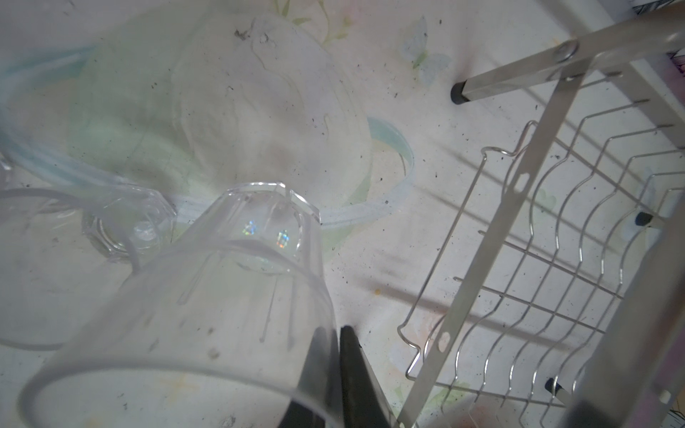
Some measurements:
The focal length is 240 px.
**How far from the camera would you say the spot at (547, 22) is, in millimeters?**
211

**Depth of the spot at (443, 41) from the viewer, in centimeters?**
19.0

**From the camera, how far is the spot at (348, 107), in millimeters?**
182

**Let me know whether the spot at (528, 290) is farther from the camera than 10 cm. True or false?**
True.

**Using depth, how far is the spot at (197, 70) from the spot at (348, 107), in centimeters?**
10.3

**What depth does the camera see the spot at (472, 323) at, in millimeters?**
262

